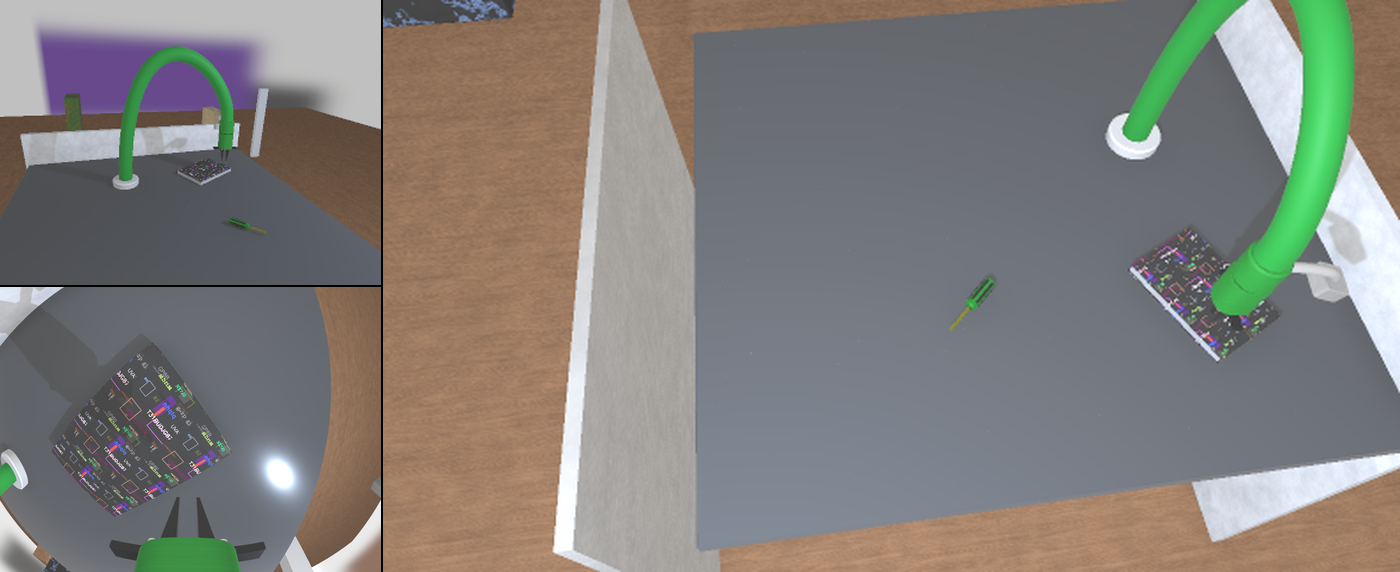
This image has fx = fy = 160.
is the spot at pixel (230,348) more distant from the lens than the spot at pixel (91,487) no
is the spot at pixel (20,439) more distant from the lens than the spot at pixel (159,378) yes
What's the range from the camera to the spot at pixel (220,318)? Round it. 5in
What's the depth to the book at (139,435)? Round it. 6in
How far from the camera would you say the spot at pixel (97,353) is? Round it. 5in
